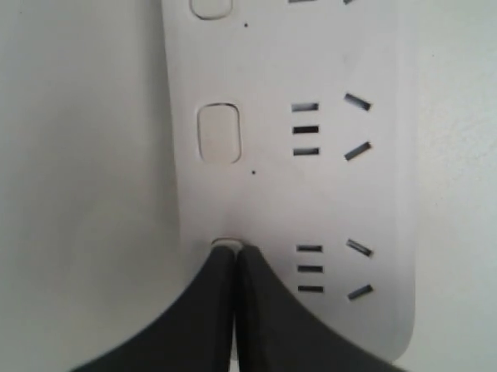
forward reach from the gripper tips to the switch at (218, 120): 1.9 centimetres.
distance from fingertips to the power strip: 6.0 centimetres.
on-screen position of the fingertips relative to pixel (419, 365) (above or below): Above.
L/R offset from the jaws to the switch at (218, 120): 0.5 centimetres to the left.
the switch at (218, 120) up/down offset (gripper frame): 4.7 centimetres up.
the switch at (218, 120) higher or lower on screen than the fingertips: Higher.
